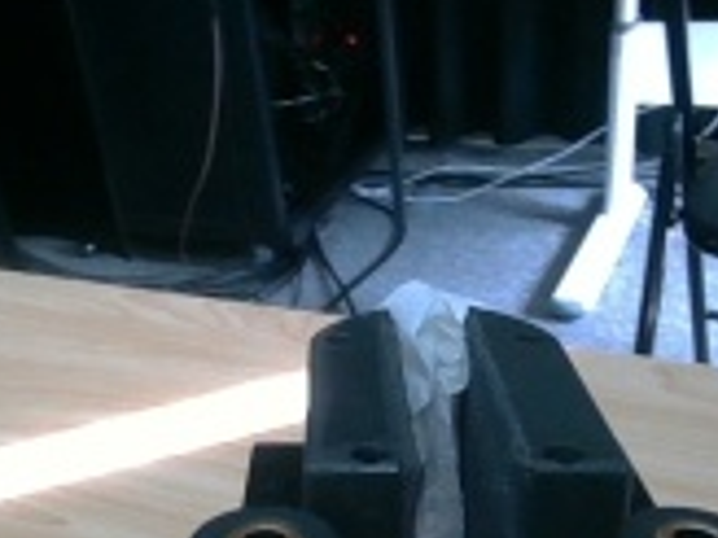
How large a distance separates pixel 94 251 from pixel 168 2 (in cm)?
50.9

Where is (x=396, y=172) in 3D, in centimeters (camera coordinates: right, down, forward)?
(6.8, -17.7, 180.3)

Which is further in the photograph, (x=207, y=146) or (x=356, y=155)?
(x=356, y=155)

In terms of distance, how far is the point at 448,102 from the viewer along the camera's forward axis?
2.263 m

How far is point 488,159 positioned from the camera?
7.347 ft

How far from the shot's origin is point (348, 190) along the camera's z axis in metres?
2.133

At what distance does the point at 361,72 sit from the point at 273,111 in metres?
0.455

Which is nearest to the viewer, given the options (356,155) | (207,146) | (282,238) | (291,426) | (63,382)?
(291,426)

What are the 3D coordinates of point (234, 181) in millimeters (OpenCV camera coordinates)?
(-219, -151, 1680)

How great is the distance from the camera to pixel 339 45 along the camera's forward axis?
6.794 ft

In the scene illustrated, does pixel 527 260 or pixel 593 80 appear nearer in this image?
pixel 527 260

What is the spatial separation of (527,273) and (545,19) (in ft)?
2.145

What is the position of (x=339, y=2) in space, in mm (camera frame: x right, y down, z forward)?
(-44, -566, 2086)

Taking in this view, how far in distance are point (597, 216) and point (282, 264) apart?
651 millimetres

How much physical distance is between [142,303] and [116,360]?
0.062 meters

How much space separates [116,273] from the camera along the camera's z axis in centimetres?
174.5

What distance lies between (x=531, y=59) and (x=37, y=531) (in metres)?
1.937

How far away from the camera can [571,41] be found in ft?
6.958

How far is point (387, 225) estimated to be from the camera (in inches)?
79.73

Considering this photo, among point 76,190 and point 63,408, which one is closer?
point 63,408

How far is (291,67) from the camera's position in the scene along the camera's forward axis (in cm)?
194.9

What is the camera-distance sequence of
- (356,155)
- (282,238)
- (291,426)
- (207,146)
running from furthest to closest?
(356,155), (282,238), (207,146), (291,426)

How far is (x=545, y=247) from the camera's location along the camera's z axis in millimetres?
1858
